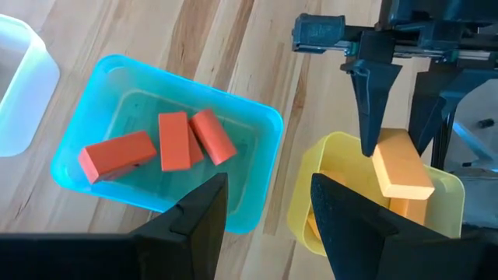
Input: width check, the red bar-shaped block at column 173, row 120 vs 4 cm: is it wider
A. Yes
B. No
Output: B
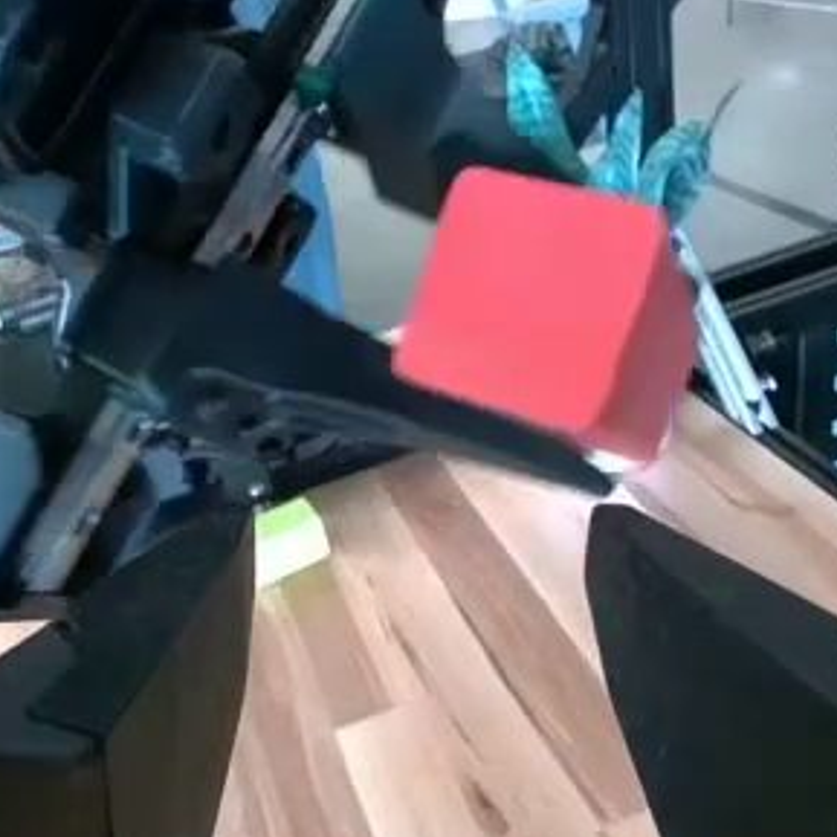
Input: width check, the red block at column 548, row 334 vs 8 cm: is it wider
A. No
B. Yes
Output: A
